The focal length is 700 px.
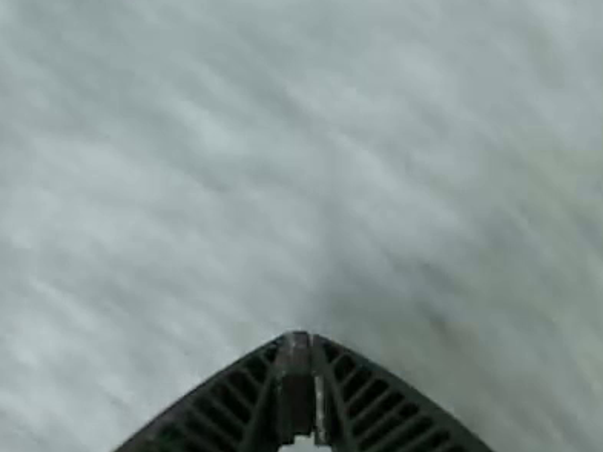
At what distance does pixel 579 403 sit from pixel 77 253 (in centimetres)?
9.8

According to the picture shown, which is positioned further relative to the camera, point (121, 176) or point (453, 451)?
point (121, 176)

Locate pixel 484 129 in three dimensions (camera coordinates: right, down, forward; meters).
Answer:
(0.031, -0.017, 0.119)

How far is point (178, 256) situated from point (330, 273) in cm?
2.7

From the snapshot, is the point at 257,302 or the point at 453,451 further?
the point at 257,302

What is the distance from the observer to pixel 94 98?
4.49 inches

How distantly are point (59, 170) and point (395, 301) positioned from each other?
0.203 feet

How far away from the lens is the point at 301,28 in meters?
0.113

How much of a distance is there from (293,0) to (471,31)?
0.029 m

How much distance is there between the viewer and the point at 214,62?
0.373ft

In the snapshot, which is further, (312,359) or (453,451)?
(312,359)

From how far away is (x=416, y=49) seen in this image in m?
0.114

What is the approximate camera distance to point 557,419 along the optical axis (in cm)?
13.5

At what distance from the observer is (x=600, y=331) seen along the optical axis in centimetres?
13.0

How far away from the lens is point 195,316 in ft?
0.414

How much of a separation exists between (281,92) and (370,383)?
0.049m

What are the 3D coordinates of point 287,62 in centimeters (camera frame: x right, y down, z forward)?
(-0.2, -2.7, 11.4)

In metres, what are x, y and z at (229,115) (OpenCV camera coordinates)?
(-0.012, -0.018, 0.116)

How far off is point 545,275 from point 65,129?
0.286ft

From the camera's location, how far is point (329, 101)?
11.7cm

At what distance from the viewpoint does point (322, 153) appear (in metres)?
0.119
